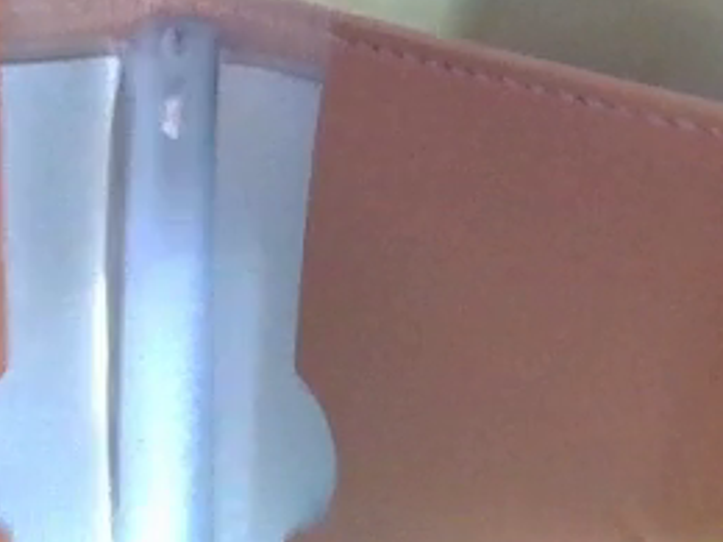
Find the distance between the card holder at pixel (571,298) and the point at (145,257). Give it in centimeters. Roughly is fine. Don't use digits.
five centimetres

I'm checking: the card holder at pixel (571,298) further than 22 centimetres from the camera? (Y/N)
N

Work out how far the point at (48,518) is from the point at (276,170). Give it in centimeters. Roughly is fine. Don't use digits.
five centimetres

Estimate the camera's range to the point at (668,31). Give it in centimeters. Roughly is fine. Don't use digits.
ten centimetres

From the viewpoint of this shot, is the point at (688,304) under 5.6 centimetres away? (Y/N)
N

How far off is the point at (668,31) from the point at (332,243) in centimeters? Roughly is fine. Don't use digits.
four centimetres

Looking at this photo, what's the depth of the point at (48,518) in centimeters? Roughly is fine. Don't use digits.
thirteen centimetres

